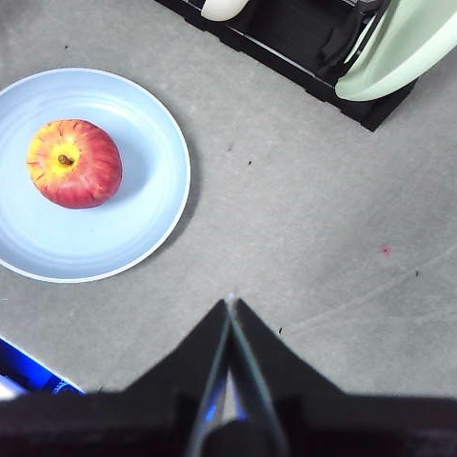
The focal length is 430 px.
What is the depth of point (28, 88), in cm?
40.7
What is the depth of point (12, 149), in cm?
40.2
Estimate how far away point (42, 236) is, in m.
0.385
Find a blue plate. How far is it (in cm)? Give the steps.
Position in the image: (48, 242)
Opposite edges: (71, 69), (71, 282)
Span in the image = 282 − 69 = 213 px
Physical span ≈ 19.9 cm
Depth = focal length × physical span / span in the image = 430 × 19.9 / 213 = 40.2 cm
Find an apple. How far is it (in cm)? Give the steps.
Position in the image: (75, 167)
Opposite edges: (74, 119), (74, 208)
Span in the image = 208 − 119 = 89 px
Physical span ≈ 7.2 cm
Depth = focal length × physical span / span in the image = 430 × 7.2 / 89 = 34.8 cm
